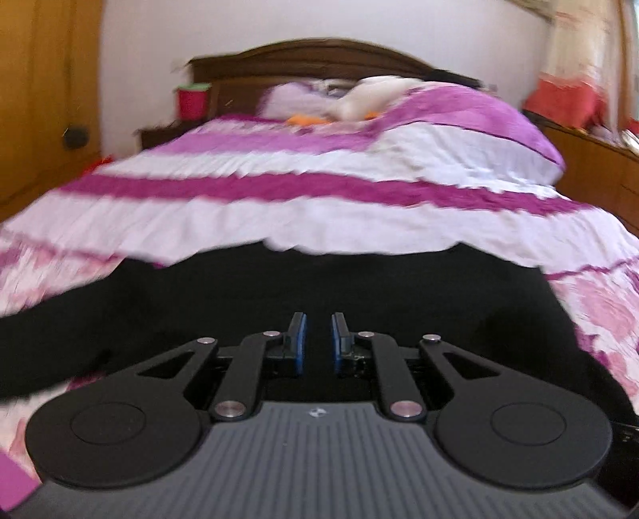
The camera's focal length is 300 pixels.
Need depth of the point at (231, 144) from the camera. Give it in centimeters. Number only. 103.6
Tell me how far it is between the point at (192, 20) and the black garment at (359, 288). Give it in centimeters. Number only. 235.4
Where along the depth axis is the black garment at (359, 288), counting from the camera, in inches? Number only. 11.6
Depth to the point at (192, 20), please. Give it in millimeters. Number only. 1555
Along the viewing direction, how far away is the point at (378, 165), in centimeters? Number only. 72.4
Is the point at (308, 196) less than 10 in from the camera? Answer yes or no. no
